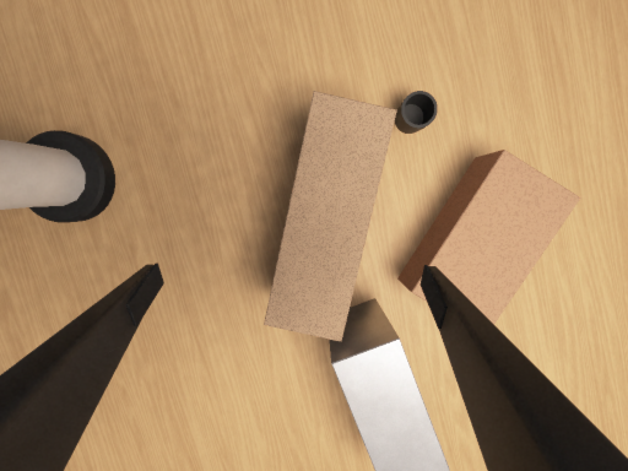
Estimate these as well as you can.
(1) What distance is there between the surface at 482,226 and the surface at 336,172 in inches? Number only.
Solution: 6
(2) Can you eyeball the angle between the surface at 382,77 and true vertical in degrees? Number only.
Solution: 90
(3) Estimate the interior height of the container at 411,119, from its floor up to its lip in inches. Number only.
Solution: 1
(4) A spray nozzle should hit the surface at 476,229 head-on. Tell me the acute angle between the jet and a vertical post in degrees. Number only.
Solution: 0
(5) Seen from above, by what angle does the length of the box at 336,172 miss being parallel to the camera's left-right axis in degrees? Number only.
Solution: 77
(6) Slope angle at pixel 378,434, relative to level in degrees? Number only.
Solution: 0
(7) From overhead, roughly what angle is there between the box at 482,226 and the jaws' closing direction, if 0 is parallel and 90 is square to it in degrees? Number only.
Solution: 59
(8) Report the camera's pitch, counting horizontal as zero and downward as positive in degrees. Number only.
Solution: 84
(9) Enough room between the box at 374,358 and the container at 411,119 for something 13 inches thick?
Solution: no
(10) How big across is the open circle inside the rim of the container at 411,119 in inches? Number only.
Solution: 1
